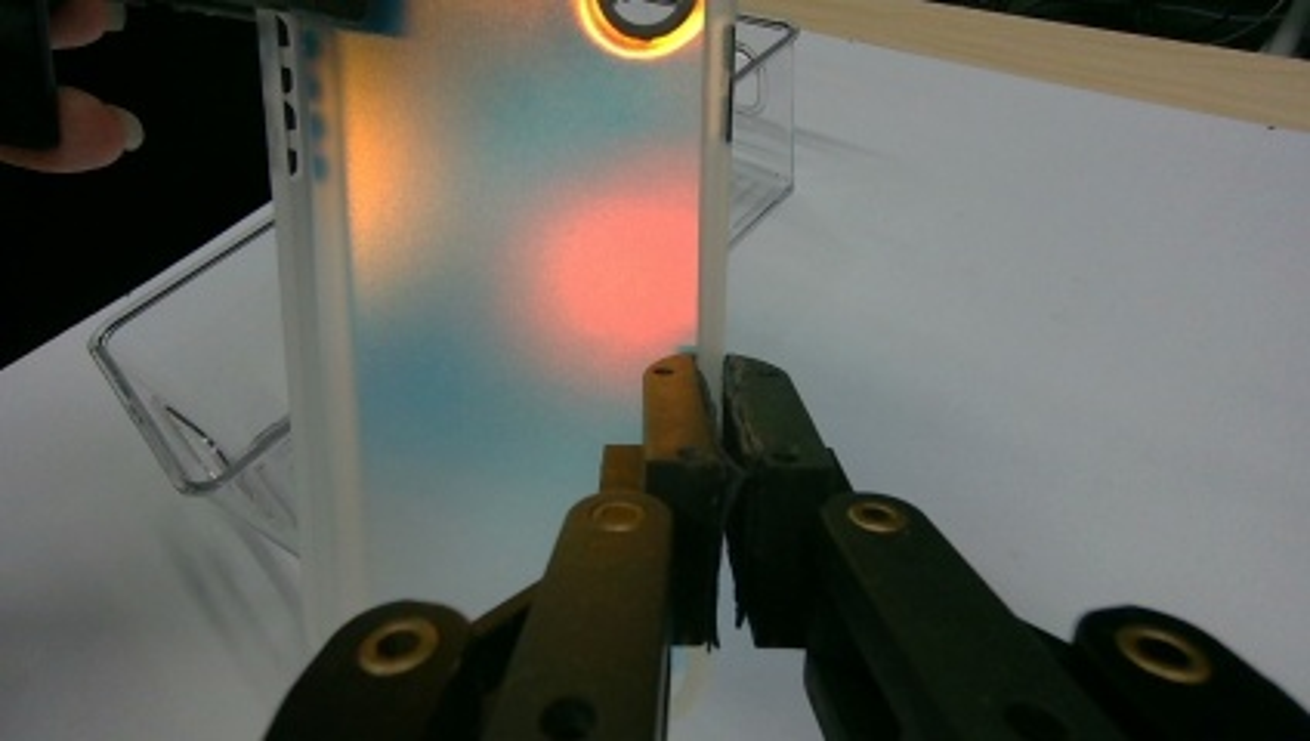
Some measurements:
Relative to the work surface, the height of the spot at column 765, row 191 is 0.0 centimeters.
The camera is 19.6 centimeters above the work surface.
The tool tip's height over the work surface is 10.5 centimeters.
